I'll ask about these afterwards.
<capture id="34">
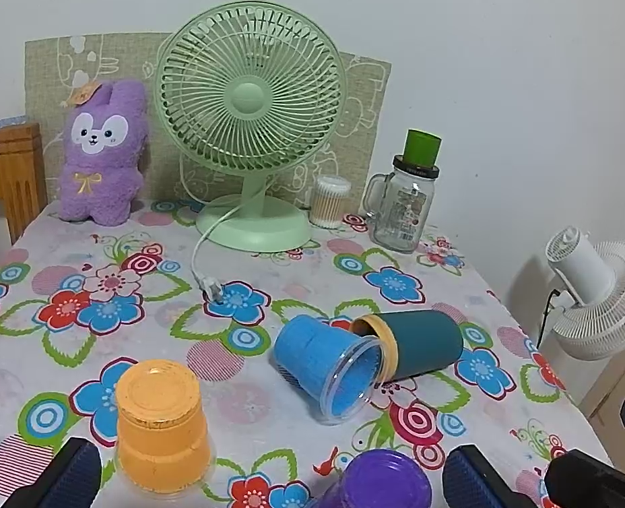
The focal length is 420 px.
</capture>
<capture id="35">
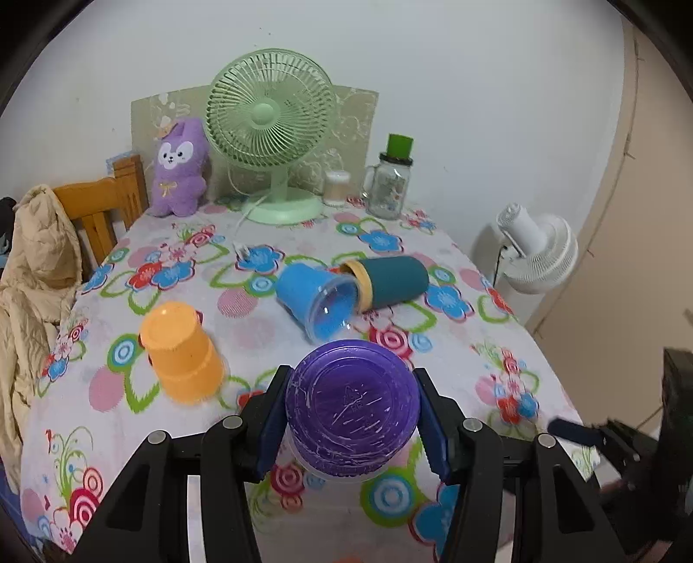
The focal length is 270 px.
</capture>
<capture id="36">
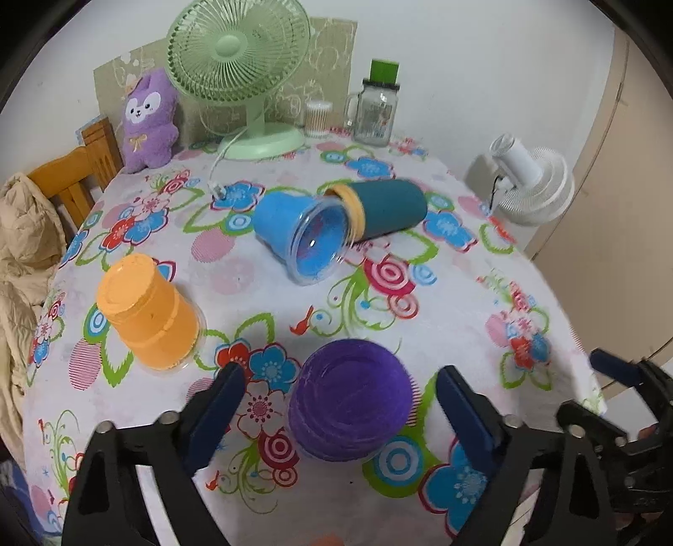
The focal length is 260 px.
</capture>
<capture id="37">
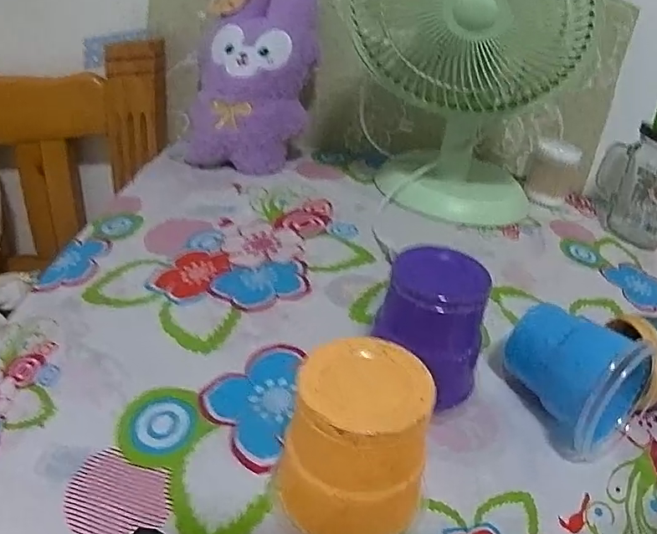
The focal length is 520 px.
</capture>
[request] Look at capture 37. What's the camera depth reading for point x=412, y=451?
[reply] Roughly 183 millimetres from the viewpoint.
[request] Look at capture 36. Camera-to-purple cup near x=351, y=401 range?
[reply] 104 millimetres, roughly.
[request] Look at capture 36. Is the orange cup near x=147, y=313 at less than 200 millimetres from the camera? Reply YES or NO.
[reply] YES
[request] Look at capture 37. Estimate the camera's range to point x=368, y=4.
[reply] 400 millimetres from the camera.
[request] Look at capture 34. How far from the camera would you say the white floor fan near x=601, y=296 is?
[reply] The camera is 708 millimetres from the white floor fan near x=601, y=296.
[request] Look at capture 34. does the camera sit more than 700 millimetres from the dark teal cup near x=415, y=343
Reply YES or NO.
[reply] NO
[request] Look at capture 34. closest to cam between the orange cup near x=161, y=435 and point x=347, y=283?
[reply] The orange cup near x=161, y=435 is closer to the camera.
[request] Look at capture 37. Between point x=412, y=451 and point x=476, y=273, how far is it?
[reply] Approximately 115 millimetres.
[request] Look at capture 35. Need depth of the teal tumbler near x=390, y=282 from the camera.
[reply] The teal tumbler near x=390, y=282 sits about 311 millimetres away.
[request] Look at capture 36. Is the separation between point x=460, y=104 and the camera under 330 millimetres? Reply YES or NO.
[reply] NO
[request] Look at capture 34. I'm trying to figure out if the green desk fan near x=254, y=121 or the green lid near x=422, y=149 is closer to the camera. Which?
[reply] The green desk fan is closer.
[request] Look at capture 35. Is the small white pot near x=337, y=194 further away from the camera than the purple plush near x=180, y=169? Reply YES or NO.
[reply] YES
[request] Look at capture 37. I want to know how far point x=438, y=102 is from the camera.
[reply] 439 millimetres.
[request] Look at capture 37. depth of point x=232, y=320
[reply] That's 343 millimetres.
